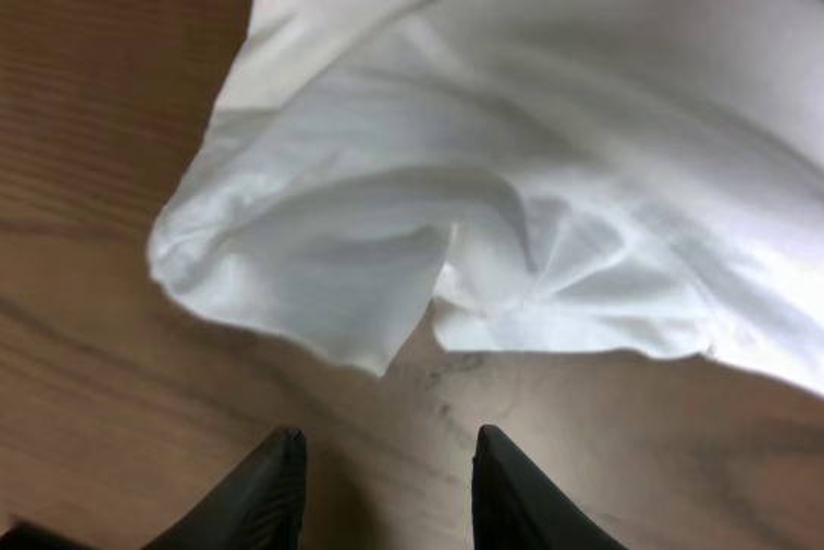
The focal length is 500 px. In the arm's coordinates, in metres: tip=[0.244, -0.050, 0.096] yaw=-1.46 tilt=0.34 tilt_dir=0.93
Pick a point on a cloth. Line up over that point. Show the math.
Cloth: pixel (565, 167)
Spot straight below the gripper: (445, 308)
Offset right in the image ≈ 0.039 m
Offset up in the image ≈ 0.053 m
Image right, in the arm's axes = (cos(yaw), sin(yaw)) = (cos(-1.46), sin(-1.46)) = (0.111, -0.994)
Image up, in the arm's axes = (-sin(yaw), cos(yaw)) = (0.994, 0.111)
Move = offset right × image right + offset up × image up = 0.039 × (0.111, -0.994) + 0.053 × (0.994, 0.111) = (0.057, -0.033) m
New position = tip + move = (0.244, -0.050) + (0.057, -0.033) = (0.301, -0.083) m
Distance to move = √(0.057² + (-0.033)²) = 0.066 m
Lined up already (within 0.02 m)? 0.066 ≥ 0.02, so no
